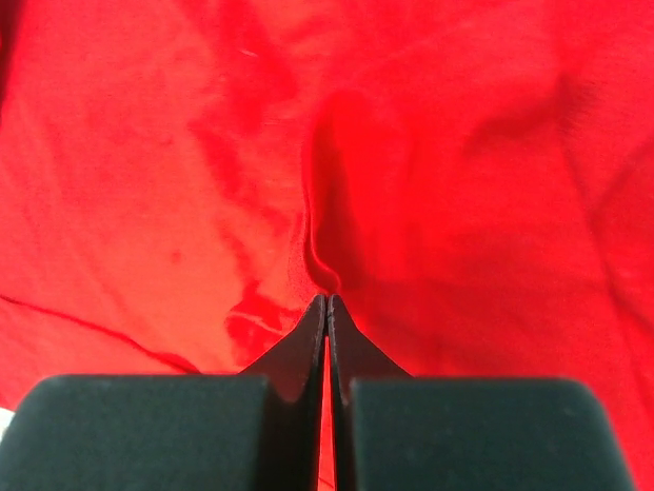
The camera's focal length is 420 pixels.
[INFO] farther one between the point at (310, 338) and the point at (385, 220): the point at (385, 220)
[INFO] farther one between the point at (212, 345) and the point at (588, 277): the point at (212, 345)
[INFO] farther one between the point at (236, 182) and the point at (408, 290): the point at (236, 182)
